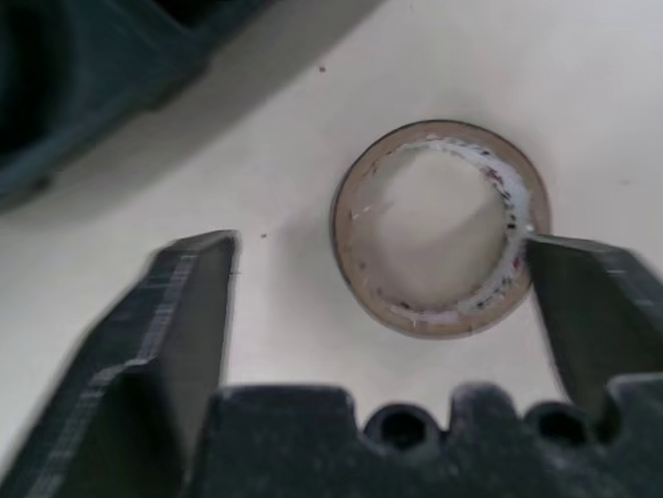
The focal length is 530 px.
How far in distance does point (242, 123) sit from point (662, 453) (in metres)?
0.111

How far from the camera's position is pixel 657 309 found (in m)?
0.067

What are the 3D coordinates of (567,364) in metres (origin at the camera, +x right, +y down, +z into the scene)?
(0.040, 0.019, 0.088)

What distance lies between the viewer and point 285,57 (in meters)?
0.131

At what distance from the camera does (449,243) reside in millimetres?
134

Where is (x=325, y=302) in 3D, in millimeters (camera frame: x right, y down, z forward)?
(-1, 14, 134)

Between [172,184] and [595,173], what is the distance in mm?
106

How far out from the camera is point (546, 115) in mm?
130

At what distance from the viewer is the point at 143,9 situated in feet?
0.350

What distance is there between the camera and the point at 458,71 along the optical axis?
0.436ft

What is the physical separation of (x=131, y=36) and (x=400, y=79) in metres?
0.064

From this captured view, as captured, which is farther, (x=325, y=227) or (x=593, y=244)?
(x=325, y=227)

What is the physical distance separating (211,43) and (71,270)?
0.217 ft

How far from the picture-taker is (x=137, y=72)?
0.109 meters

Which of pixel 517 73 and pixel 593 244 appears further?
pixel 517 73

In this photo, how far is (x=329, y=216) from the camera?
0.135 m

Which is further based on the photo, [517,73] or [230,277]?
[517,73]
